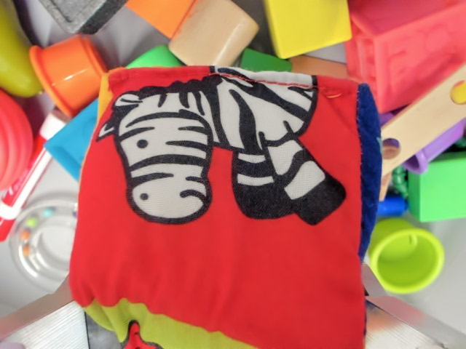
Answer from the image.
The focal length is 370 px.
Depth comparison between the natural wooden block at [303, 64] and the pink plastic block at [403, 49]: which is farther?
The natural wooden block.
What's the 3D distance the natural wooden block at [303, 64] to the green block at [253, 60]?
About 46 millimetres.
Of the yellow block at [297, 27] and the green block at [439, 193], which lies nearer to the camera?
The yellow block.
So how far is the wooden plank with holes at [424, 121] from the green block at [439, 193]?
About 76 millimetres.
